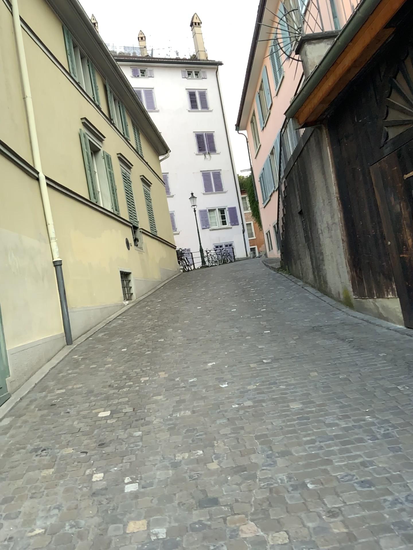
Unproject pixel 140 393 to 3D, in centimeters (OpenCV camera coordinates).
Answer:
(-69, 122, 469)

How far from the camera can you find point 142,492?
272cm

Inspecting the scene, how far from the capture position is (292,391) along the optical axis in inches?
162

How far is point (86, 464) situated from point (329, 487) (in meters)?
1.66

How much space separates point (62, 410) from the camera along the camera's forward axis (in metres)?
4.50

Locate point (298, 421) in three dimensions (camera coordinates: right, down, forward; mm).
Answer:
(689, 1111, 3453)

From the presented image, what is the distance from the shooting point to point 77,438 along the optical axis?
369 cm

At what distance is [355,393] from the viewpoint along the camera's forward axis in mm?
3859

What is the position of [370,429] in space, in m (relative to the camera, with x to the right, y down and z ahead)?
(1.12, 1.08, 3.16)

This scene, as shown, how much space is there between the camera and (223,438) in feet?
10.9

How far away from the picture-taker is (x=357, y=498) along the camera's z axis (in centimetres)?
239

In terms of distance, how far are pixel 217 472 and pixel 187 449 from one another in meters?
0.43

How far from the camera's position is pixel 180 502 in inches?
101

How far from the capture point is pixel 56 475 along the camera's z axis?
10.1 ft
